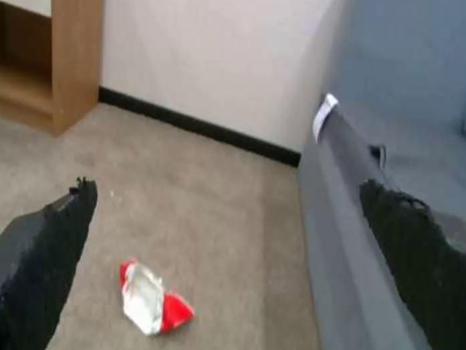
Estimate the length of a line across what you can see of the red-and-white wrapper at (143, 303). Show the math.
Real size ~ 8.6 cm
Opposite edges: (129, 318), (162, 285)
Size in the image = sqrt((162 - 129)**2 + (318 - 285)**2) = 47 px
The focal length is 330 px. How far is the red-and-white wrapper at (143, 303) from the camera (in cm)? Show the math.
Distance = focal length * real size / size in the image = 330 * 8.6 / 47 = 60.4 cm
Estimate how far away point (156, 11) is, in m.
1.166
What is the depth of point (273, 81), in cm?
119.8
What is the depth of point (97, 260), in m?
0.707
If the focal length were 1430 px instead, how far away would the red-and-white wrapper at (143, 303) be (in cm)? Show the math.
Distance = focal length * real size / size in the image = 1430 * 8.6 / 47 = 261.7 cm
